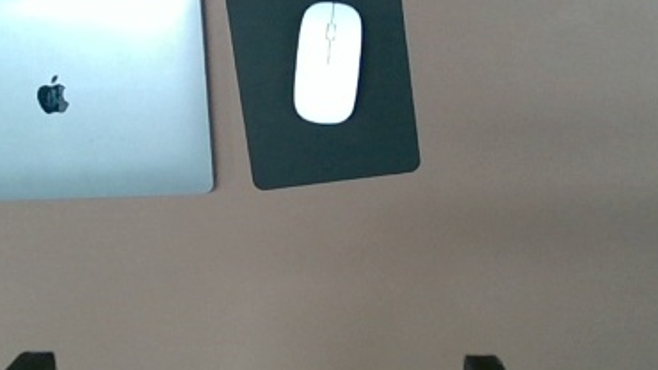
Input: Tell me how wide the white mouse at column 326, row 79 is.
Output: 5.7 cm.
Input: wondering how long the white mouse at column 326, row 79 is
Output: 11.4 cm.
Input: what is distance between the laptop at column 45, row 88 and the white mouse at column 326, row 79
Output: 27.2 cm.
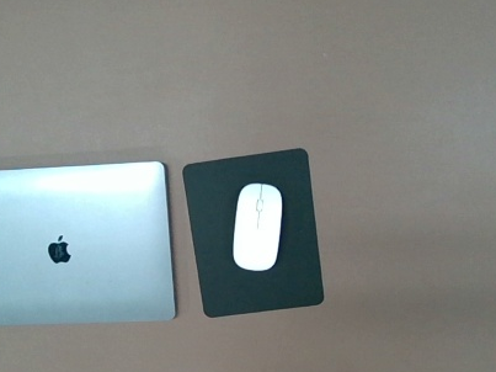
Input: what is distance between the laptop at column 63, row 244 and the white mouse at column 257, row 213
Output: 26.4 cm.
